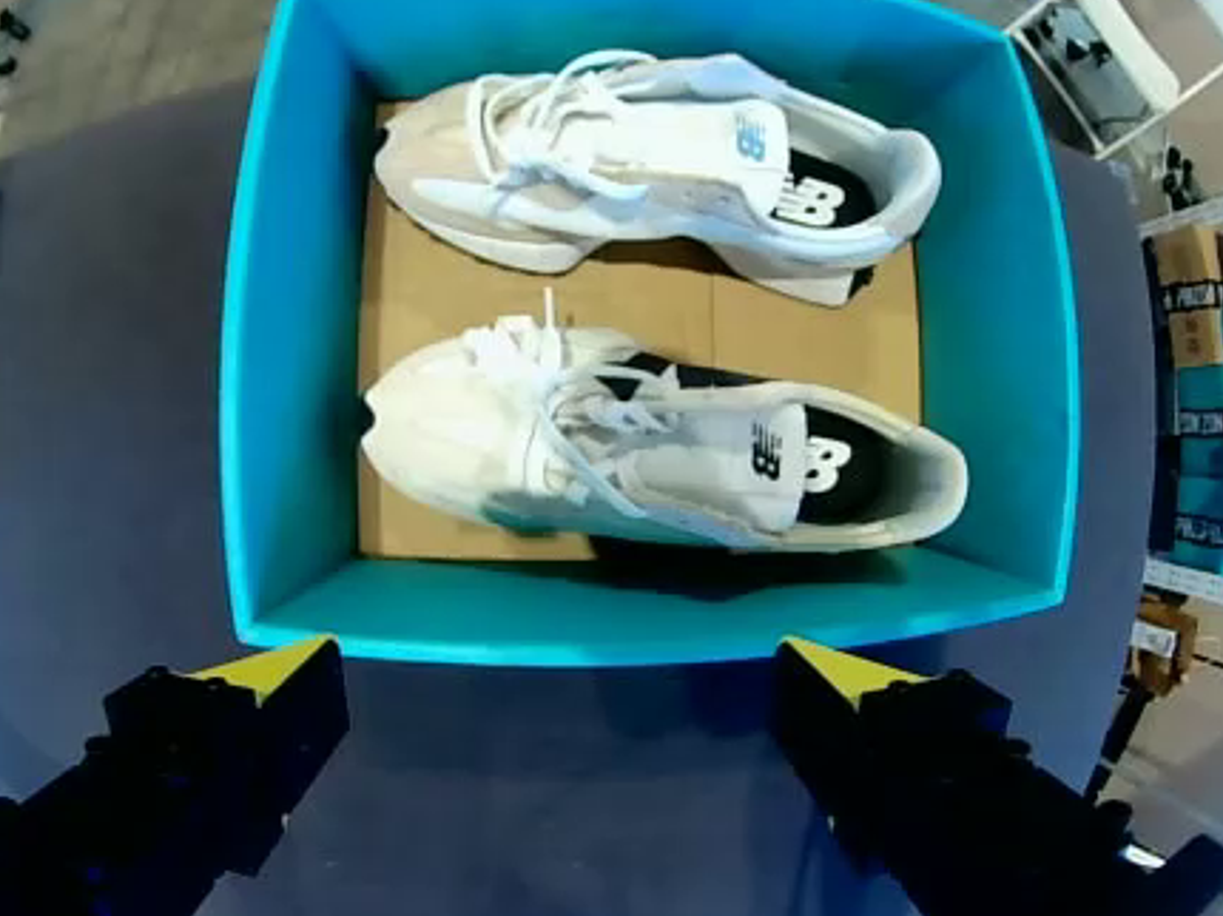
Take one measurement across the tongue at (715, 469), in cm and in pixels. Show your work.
Actual span: about 7.5 cm
Opposite edges: (618, 469), (803, 469)
Span in pixels = 803 - 618 = 185 px
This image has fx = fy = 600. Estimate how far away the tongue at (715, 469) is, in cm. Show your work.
Depth = focal length * actual span / span in pixels = 600 * 7.5 / 185 = 24.3 cm
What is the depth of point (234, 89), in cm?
34.0
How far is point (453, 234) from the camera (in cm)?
30.1
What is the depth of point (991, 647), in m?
0.346
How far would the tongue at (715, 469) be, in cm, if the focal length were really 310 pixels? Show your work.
Depth = focal length * actual span / span in pixels = 310 * 7.5 / 185 = 12.6 cm
